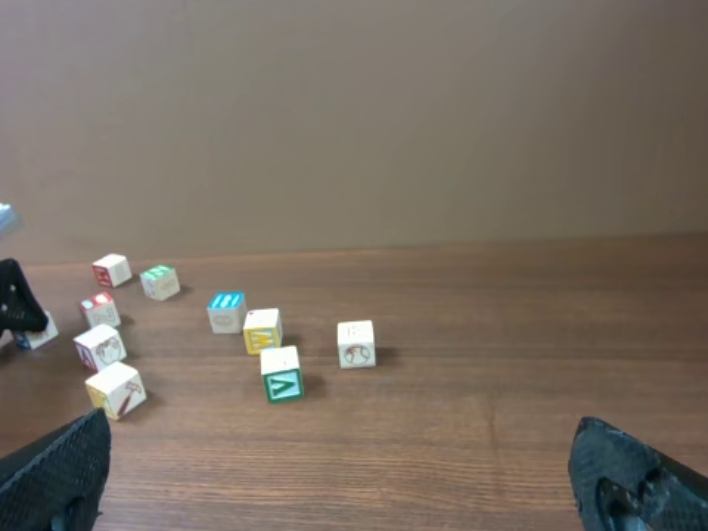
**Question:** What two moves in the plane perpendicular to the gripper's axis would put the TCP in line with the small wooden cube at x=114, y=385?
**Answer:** Move 17.7 centimetres to the left and 16.7 centimetres down.

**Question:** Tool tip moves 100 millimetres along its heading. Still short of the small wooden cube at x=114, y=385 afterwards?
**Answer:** Yes.

